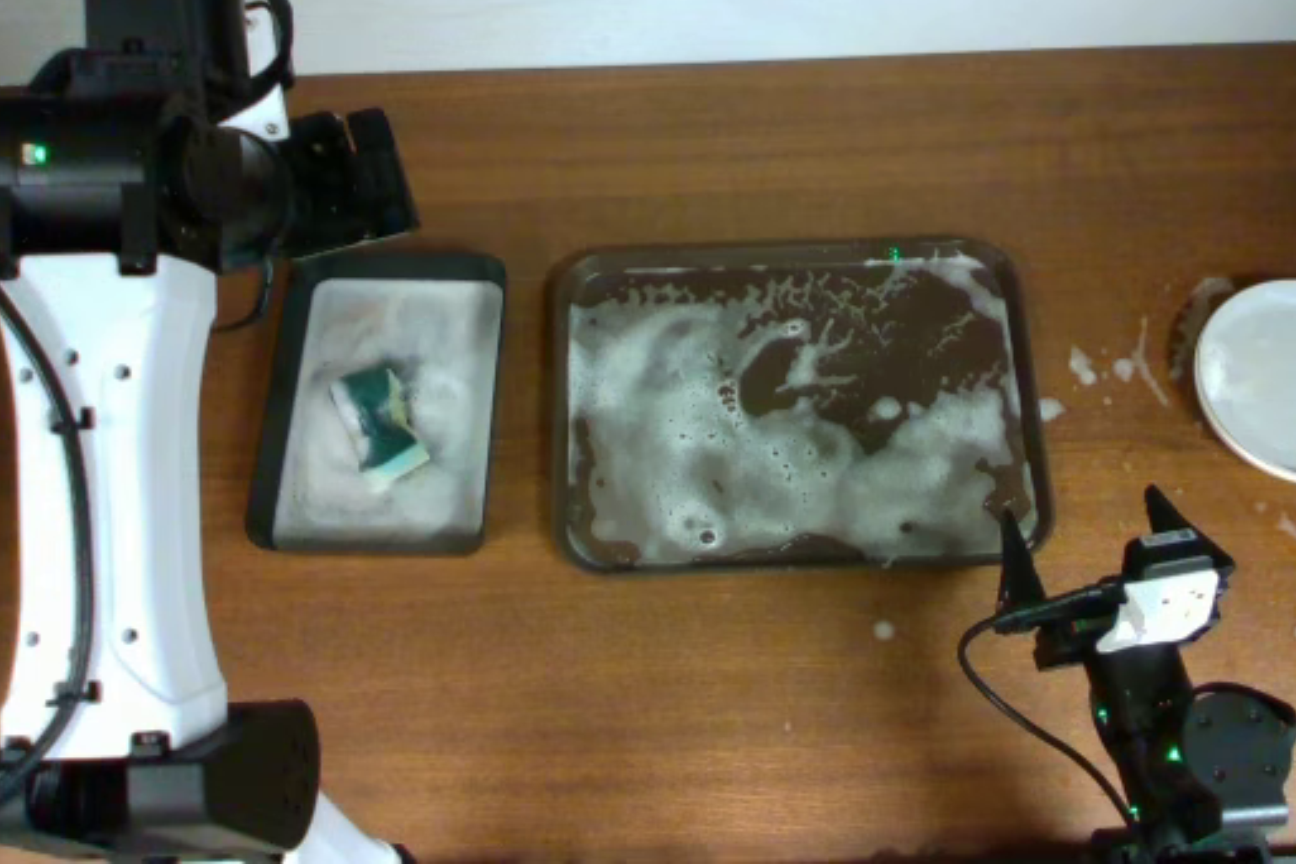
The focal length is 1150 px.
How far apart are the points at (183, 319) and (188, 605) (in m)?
0.11
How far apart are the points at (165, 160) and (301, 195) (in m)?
0.16
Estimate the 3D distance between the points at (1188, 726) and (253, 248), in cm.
53.3
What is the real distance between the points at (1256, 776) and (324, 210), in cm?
56.0
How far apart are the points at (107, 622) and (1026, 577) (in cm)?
51.5
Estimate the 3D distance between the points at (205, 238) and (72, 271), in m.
0.05
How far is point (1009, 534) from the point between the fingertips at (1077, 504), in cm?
5.8
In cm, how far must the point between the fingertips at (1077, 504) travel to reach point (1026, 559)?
6.9
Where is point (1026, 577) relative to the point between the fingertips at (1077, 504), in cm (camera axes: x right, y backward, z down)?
-4.8, 5.2, 4.1
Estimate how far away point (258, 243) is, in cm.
55.9
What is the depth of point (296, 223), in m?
0.58
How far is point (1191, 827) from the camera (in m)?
0.62
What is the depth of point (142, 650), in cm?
40.9
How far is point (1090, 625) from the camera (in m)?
0.69
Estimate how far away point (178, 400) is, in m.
0.44
